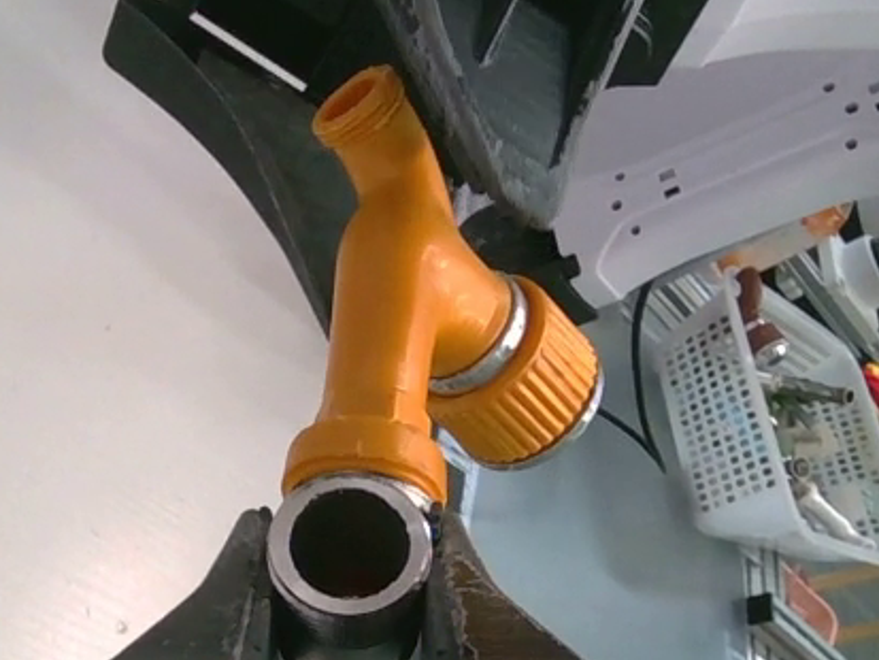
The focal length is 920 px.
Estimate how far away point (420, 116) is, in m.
0.18
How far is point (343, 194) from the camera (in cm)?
23.1
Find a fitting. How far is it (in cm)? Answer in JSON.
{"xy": [456, 345], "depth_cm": 19.3}
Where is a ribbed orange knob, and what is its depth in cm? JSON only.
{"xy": [507, 420], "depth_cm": 20.4}
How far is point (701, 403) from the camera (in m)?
0.84
